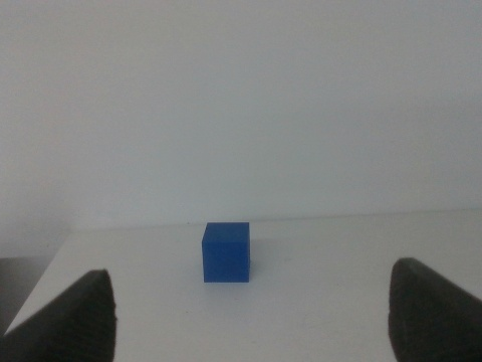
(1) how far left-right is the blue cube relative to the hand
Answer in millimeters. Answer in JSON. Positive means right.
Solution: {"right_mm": -19}
